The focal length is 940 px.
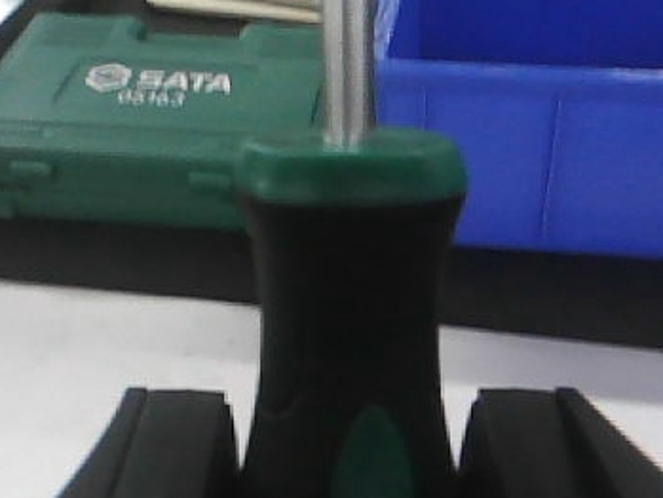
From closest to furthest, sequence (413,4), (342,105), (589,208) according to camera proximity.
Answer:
(342,105), (589,208), (413,4)

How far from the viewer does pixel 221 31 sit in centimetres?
109.4

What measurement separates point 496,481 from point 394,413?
1.3 centimetres

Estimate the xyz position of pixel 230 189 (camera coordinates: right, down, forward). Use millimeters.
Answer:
(-82, -49, 771)

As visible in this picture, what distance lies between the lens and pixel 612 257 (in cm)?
77.1

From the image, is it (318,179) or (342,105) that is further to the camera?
(342,105)

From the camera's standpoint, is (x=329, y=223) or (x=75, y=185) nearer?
(x=329, y=223)

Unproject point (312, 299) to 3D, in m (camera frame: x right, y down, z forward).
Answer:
(-0.002, 0.005, 0.103)

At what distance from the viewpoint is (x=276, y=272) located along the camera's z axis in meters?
0.104

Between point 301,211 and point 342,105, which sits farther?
point 342,105

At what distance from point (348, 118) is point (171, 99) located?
0.750 m

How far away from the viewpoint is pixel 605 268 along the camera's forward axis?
0.767m

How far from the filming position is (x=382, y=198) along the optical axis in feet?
0.321

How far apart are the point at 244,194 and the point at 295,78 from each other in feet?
2.538

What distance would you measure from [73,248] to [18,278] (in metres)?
0.055

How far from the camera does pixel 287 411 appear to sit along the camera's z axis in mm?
105

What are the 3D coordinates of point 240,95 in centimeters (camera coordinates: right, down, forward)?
(-8.2, -13.8, 84.5)

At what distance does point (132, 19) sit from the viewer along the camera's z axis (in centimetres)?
96.0

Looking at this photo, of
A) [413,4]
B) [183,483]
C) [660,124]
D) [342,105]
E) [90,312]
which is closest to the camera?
[183,483]

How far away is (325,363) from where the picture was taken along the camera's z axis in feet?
0.342

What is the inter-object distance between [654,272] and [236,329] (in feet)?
1.127

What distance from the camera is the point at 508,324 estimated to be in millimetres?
762
